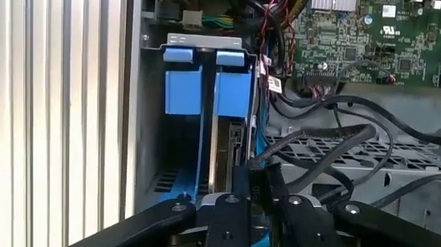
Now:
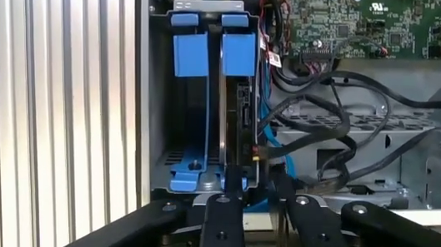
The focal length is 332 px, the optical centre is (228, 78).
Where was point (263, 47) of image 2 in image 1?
[264, 72]
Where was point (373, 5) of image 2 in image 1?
[385, 28]
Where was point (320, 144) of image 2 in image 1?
[316, 178]
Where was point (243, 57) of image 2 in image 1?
[236, 98]
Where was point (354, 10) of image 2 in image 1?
[364, 32]
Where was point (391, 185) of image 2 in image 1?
hidden
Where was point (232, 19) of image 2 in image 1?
[227, 58]
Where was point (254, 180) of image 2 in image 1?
hidden
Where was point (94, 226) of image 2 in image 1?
[86, 234]
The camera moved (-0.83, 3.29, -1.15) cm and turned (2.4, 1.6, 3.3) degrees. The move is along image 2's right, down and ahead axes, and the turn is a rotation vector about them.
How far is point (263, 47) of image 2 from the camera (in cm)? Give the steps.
Match in image 1: (264, 72)
Lens distortion: small
With the camera's turn undone = (264, 72) rotated by (-2.4, -1.6, -3.3) degrees = (255, 84)
Disparity in y = 84 - 47 = 37 px
Pixels from centre = 84 - 78 = 6 px
Depth = (focal length * move down - pixels from centre * move ahead) / disparity = (332 * 3.29 - 6 * (-1.15)) / 37 = (1092.28 - (-6.9)) / 37 = 1099.18 / 37 = 29.7 cm
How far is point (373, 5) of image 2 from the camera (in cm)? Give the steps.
Match in image 1: (385, 28)
Lens distortion: small
With the camera's turn undone = (385, 28) rotated by (-2.4, -1.6, -3.3) degrees = (370, 34)
Disparity in y = 34 - 5 = 29 px
Pixels from centre = 34 - 78 = -44 px
Depth = (focal length * move down - pixels from centre * move ahead) / disparity = (332 * 3.29 - (-44) * (-1.15)) / 29 = (1092.28 - 50.6) / 29 = 1041.68 / 29 = 35.9 cm
